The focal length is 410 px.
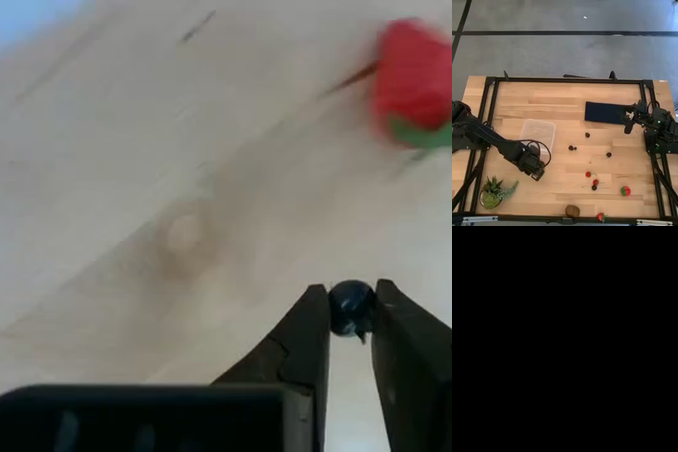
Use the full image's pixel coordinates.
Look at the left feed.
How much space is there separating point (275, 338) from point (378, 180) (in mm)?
86

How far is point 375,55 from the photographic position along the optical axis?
12.0cm

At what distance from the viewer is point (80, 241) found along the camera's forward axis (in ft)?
0.476

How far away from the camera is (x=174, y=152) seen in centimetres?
13.3

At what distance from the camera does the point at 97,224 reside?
0.468 feet

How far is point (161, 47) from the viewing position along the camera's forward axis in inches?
4.77

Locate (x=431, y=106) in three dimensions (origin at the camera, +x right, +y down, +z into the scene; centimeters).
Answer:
(5.2, -3.1, 9.7)

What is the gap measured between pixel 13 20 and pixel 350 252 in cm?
12.3

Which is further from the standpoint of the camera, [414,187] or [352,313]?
[414,187]

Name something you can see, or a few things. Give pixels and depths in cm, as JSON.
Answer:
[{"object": "dark berry", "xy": [349, 302], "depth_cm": 8.7}]

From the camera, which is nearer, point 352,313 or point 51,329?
point 352,313

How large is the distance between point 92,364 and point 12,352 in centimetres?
2.8

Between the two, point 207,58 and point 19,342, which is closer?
point 207,58

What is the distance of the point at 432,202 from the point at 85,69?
0.394 feet

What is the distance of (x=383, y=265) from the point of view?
148 millimetres

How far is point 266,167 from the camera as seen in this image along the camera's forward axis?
0.441 ft

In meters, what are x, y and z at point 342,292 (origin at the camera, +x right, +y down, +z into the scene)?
(0.027, 0.016, 0.092)

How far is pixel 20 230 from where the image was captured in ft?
0.471
